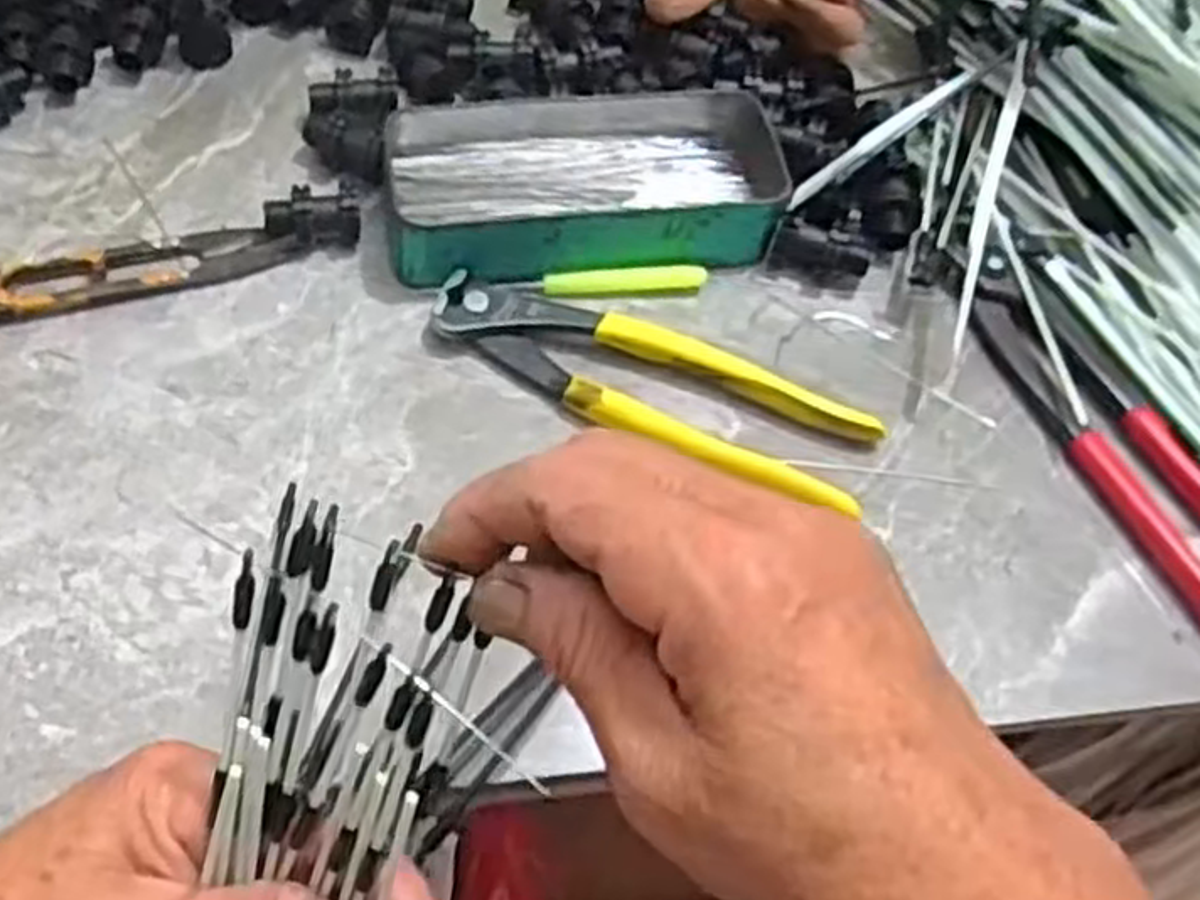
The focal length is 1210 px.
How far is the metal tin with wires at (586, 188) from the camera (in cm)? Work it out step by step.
Opposite edges: (385, 199), (788, 173)
Physical span parallel to the image plane ≈ 15.9 cm
Span in the image = √((788 − 385)² + (199 − 173)²) = 404 px
Distance = focal length × physical span / span in the image = 1210 × 15.9 / 404 = 47.6 cm
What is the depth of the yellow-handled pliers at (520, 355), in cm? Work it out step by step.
Opposite edges: (445, 281), (874, 441)
Physical span parallel to the image plane ≈ 16.5 cm
Span in the image = √((874 − 445)² + (441 − 281)²) = 458 px
Distance = focal length × physical span / span in the image = 1210 × 16.5 / 458 = 43.6 cm
